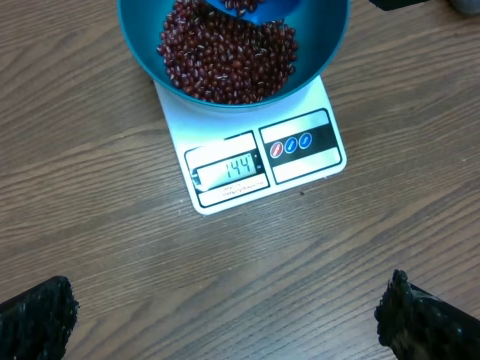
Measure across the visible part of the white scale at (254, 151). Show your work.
Real size ≈ 15.1 cm
Edge pixels: (176, 150), (329, 104)
Apparent size = sqrt((329 - 176)^2 + (150 - 104)^2) = 160 px
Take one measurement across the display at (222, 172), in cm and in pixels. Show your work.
Real size ≈ 5.2 cm
Edge pixels: (200, 180), (253, 163)
Apparent size = sqrt((253 - 200)^2 + (180 - 163)^2) = 56 px
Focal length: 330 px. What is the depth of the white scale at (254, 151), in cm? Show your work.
Depth = focal length * real size / apparent size = 330 * 15.1 / 160 = 31.1 cm
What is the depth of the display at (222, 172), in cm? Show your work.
Depth = focal length * real size / apparent size = 330 * 5.2 / 56 = 30.6 cm
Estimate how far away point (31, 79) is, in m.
0.327
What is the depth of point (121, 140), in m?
0.322
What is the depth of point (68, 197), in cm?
31.5
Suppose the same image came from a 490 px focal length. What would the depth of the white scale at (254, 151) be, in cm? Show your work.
Depth = focal length * real size / apparent size = 490 * 15.1 / 160 = 46.2 cm
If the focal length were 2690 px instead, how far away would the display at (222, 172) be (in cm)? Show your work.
Depth = focal length * real size / apparent size = 2690 * 5.2 / 56 = 249.8 cm
